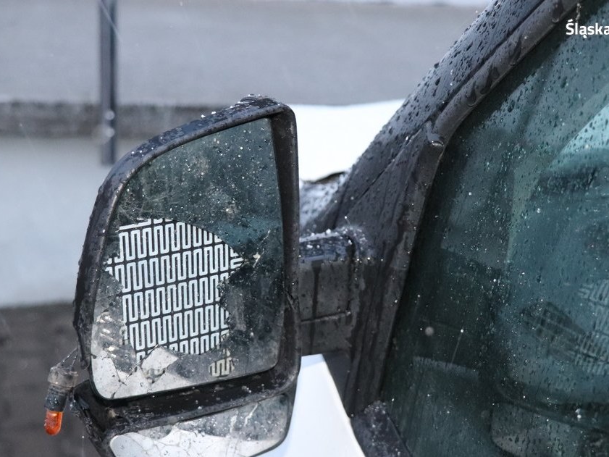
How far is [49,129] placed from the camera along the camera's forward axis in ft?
13.0

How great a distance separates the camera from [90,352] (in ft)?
3.45

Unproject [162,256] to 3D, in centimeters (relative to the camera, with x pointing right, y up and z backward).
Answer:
(-17, -3, -105)

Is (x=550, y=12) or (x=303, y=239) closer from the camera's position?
(x=550, y=12)

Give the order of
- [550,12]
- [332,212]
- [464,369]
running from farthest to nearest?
1. [332,212]
2. [464,369]
3. [550,12]

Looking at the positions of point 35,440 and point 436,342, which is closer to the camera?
point 436,342

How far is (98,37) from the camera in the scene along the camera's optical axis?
4.96 metres

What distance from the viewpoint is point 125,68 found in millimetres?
4664

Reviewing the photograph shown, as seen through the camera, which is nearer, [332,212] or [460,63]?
[460,63]

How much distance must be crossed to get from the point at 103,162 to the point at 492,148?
315 centimetres

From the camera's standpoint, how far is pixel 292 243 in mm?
1156

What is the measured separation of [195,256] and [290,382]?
0.25 m

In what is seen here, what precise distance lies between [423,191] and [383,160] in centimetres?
13

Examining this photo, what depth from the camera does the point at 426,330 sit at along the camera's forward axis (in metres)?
1.27

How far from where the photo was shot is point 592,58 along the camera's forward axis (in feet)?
3.35

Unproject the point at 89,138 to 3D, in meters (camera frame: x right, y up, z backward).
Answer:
(-1.02, 0.43, -4.06)

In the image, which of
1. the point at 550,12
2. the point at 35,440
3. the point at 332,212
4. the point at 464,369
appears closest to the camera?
the point at 550,12

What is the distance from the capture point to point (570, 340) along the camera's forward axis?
1058 mm

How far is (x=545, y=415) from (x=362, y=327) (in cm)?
32

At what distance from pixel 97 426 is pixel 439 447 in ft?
1.62

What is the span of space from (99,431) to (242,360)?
0.21 metres

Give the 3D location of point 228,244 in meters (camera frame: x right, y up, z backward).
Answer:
(-0.10, -0.02, -1.11)

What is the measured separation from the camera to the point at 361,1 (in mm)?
6257
